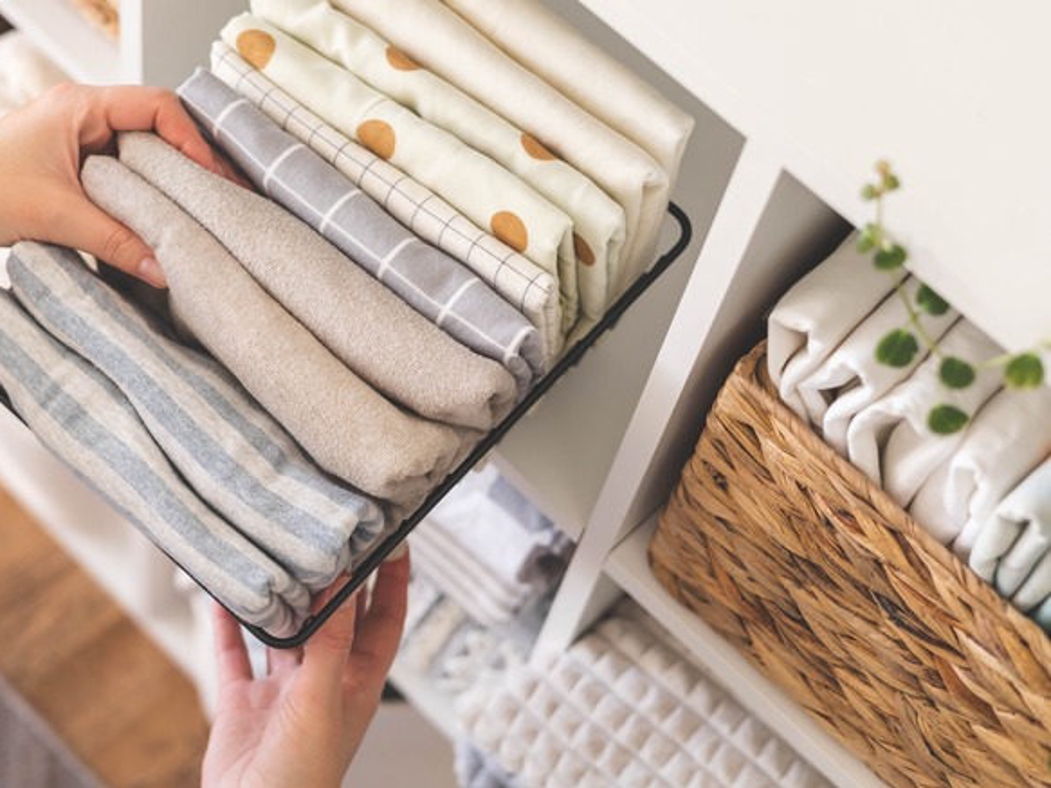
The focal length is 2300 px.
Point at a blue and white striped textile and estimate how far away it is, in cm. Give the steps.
Position in the image: (202, 419)
Opposite edges: (11, 249), (350, 559)
Apparent size = sqrt((350 - 11)^2 + (559 - 249)^2) = 459 px
True size ≈ 20.6 cm
Depth = focal length * true size / apparent size = 2300 * 20.6 / 459 = 103.2 cm
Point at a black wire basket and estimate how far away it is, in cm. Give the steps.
Position in the image: (460, 469)
Opposite edges: (173, 561), (693, 231)
Apparent size = sqrt((693 - 173)^2 + (561 - 231)^2) = 616 px
True size ≈ 28.3 cm
Depth = focal length * true size / apparent size = 2300 * 28.3 / 616 = 105.7 cm
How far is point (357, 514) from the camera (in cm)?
100.1
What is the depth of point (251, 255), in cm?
103.9
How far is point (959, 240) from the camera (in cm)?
92.8
